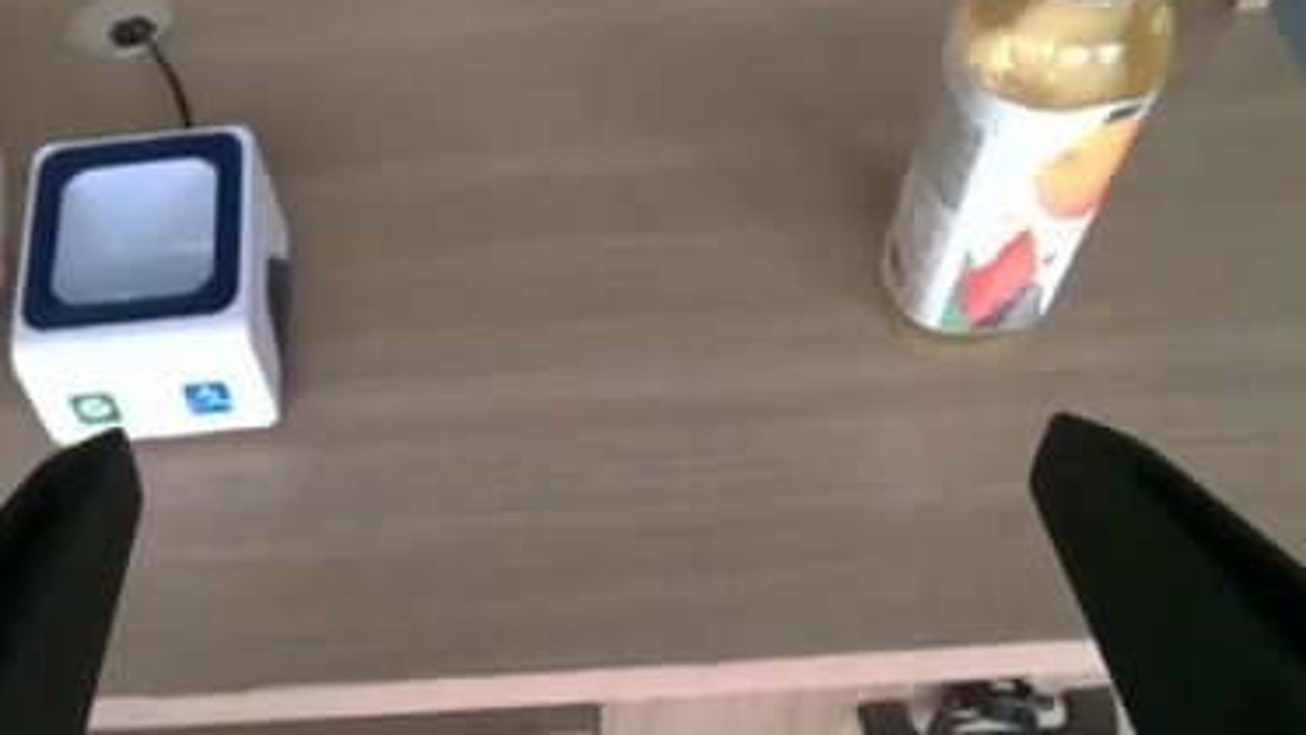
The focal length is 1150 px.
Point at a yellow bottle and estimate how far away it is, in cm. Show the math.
Position in the image: (1020, 124)
Opposite edges: (942, 80), (1137, 136)
Size in the image = √((1137 - 942)² + (136 - 80)²) = 203 px
Actual size ≈ 6.6 cm
Distance from the camera = focal length · actual size / size in the image = 1150 · 6.6 / 203 = 37.4 cm
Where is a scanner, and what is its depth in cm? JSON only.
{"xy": [152, 281], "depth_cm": 44.4}
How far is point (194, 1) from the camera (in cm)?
63.7
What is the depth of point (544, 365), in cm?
48.6
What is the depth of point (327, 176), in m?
0.555
